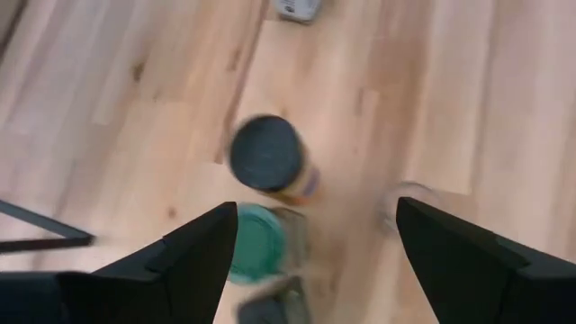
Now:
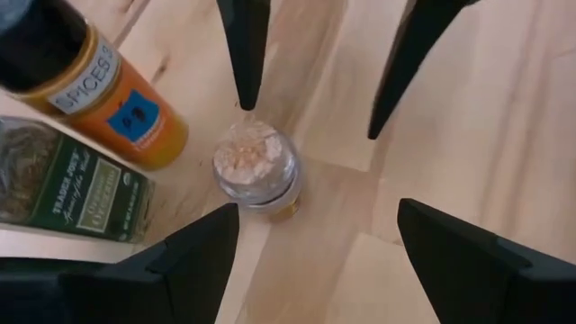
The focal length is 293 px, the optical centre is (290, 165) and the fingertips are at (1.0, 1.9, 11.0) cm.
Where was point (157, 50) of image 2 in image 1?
[274, 106]
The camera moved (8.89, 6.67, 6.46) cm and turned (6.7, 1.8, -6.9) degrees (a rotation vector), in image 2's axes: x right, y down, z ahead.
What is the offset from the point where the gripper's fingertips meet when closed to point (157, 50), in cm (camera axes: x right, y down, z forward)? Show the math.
Same point in image 1: (274, 106)
Lens distortion: small
Corrected for the turn = (274, 106) rotated by (-6.7, -1.8, 6.9) degrees = (270, 139)
Parallax in x = 270 - 157 = 113 px
Pixels from centre = 270 - 290 = -20 px
Depth = (focal length × move right - pixels from centre × move ahead) / parallax = (293 × 8.89 - (-20) × 6.46) / 113 = (2604.77 - (-129.2)) / 113 = 2733.97 / 113 = 24.2 cm
Right of the camera ≈ -11.1 cm
Down from the camera ≈ -9.6 cm
Offset = (right, down, depth) - fingertips = (-11.1, -9.6, 24.2) - (1.0, 1.9, 11.0) = (-12.1, -11.5, 13.2) cm
Between the fingers? no
